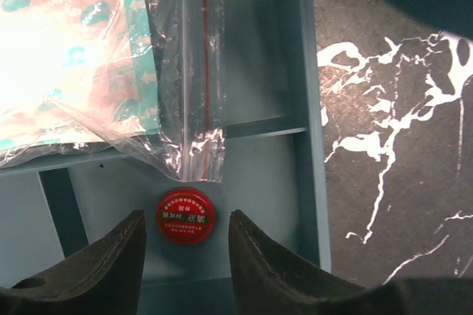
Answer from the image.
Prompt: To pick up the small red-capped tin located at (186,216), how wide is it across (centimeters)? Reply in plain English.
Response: I'd say 2.6 centimetres.

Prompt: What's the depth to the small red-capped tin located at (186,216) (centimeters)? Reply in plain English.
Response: Looks like 15.7 centimetres.

